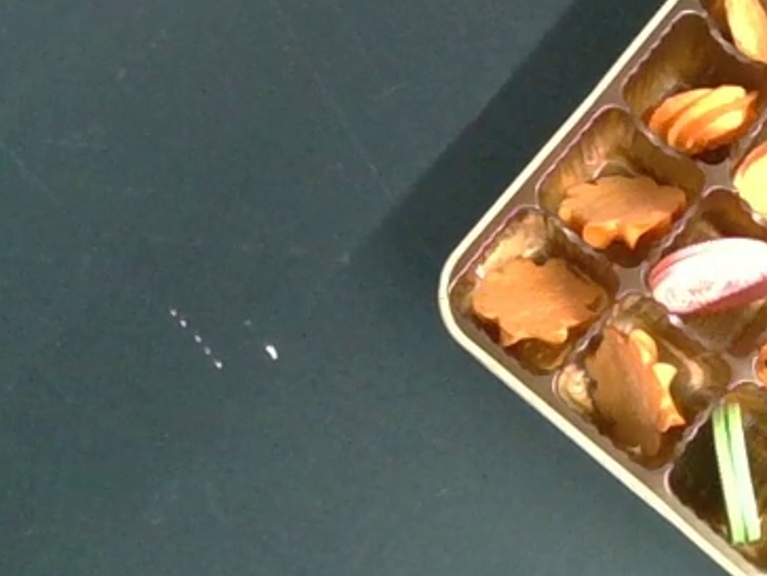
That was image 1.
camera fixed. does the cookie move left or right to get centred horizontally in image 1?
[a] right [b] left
b
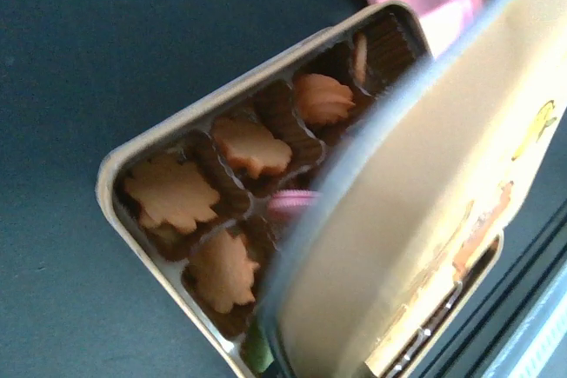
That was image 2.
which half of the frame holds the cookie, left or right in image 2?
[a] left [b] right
a
